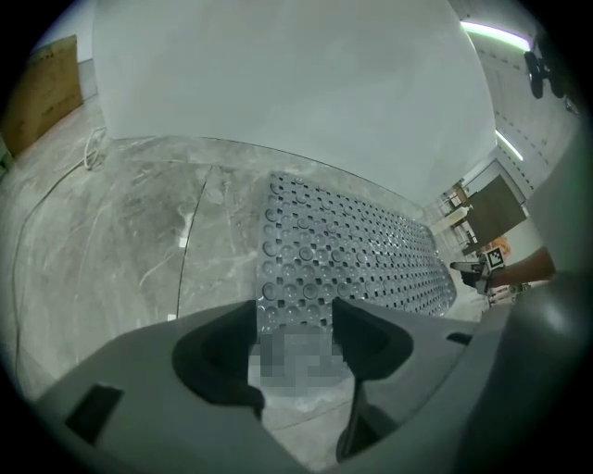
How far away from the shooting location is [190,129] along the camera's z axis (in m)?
0.24

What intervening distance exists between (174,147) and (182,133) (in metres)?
0.07

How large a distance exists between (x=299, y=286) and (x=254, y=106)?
374 mm

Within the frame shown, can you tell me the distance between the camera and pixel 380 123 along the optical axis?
29.4cm

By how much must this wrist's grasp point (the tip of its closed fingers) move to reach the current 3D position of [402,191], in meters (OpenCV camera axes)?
(0.532, -0.266, 0.466)

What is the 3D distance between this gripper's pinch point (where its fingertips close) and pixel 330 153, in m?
0.41

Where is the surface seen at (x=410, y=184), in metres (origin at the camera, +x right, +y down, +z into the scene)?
(0.558, -0.237, 0.537)

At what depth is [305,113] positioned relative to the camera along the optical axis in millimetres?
277

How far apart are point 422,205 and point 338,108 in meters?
0.83

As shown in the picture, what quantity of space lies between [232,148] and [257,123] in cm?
9.3

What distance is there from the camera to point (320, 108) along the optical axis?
0.879 feet

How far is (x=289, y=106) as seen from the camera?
0.841ft

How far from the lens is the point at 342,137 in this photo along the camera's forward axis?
34.2 centimetres

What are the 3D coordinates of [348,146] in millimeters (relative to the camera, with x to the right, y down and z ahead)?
(167, -267, 369)

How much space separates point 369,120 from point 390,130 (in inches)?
3.32

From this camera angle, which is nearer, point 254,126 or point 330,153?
point 254,126

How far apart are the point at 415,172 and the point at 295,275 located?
691 millimetres

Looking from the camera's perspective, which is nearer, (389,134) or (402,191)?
(389,134)

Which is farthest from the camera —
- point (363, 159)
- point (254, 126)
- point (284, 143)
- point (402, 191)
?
point (402, 191)

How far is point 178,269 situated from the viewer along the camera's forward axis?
141mm

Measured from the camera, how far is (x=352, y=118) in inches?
11.43

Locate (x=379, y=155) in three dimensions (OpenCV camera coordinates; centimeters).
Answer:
(29.5, -27.0, 40.1)

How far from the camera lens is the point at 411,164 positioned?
0.42 m

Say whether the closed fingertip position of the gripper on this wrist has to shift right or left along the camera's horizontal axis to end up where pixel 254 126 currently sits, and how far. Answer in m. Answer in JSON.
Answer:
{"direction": "left", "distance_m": 0.104}

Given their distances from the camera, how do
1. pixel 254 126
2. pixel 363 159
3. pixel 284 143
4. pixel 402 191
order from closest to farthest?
pixel 254 126 → pixel 284 143 → pixel 363 159 → pixel 402 191

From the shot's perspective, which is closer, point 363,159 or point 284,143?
point 284,143
